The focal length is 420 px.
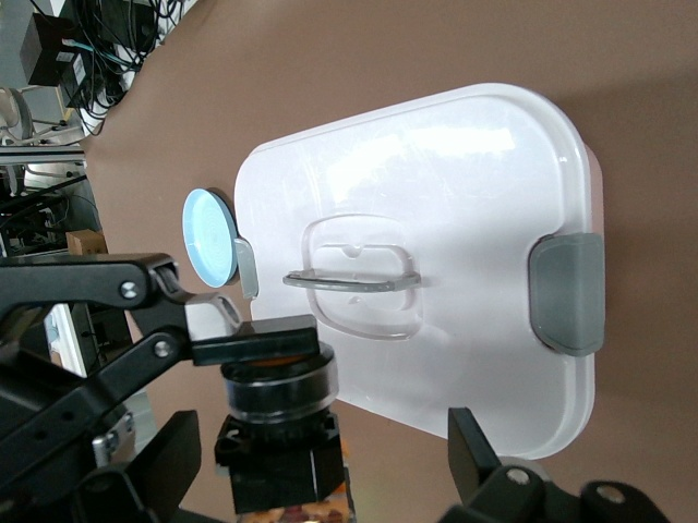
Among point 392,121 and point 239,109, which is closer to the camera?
point 392,121

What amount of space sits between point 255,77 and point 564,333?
55.9 cm

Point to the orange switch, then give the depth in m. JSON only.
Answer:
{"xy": [278, 437], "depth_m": 0.204}

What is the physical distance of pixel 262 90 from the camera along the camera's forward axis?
0.607 metres

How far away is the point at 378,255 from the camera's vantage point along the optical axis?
30.8 cm

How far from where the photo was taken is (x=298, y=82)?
55.2 centimetres

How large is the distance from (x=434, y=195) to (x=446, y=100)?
0.056m

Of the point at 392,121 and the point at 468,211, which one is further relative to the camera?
the point at 392,121

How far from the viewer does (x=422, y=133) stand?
262mm

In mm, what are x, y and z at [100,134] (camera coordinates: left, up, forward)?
(673, 346, 1122)

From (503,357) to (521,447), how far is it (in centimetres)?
6.0

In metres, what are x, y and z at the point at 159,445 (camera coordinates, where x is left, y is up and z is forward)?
(0.057, -0.054, 0.124)

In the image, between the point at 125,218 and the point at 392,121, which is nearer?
the point at 392,121

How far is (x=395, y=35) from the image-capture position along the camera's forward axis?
43.7 centimetres

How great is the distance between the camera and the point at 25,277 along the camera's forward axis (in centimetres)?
20.5

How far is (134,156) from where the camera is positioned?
98.8 cm

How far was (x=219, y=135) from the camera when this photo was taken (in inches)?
27.96

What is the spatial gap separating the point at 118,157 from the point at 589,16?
107.7 cm
